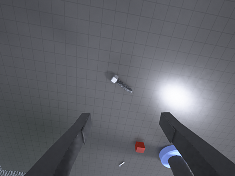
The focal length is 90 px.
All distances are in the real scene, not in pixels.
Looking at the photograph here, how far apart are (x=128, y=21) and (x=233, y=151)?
0.525 metres

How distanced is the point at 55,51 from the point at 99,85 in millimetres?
122

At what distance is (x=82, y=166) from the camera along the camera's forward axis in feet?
1.182

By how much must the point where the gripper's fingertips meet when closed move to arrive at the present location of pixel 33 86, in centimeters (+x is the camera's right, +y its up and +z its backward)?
(-22.7, 3.9, -13.3)

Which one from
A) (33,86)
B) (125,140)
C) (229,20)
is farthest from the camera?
(125,140)

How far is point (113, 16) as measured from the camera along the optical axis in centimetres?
18.6

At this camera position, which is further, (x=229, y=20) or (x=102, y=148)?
(x=102, y=148)

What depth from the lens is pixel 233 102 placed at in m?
0.252

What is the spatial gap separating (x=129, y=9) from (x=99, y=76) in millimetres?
147

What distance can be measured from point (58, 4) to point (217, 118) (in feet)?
1.575

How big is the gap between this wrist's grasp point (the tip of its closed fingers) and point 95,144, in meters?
0.270

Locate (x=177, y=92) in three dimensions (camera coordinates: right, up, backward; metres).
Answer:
(0.155, -0.012, -0.243)

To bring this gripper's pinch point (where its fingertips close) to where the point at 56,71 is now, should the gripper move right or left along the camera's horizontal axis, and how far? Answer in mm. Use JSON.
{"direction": "left", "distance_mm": 158}

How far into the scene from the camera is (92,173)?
37.6cm

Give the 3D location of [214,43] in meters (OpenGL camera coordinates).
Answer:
(0.206, 0.096, -0.201)

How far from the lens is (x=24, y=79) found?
0.237 metres

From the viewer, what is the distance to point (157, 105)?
0.259 metres

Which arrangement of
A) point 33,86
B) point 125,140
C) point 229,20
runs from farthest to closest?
point 125,140 > point 33,86 > point 229,20

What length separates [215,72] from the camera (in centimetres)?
22.3

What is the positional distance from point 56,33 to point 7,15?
0.097 meters

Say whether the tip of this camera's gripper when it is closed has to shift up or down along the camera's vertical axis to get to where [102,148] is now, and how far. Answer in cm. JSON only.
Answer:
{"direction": "down", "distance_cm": 17.1}

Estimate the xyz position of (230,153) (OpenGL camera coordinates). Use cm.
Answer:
(38.6, -22.4, -32.2)

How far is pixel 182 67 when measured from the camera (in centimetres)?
22.0

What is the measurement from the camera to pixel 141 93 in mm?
246

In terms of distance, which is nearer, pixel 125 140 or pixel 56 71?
pixel 56 71

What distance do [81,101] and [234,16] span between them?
37.6 cm

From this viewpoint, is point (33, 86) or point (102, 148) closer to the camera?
point (33, 86)
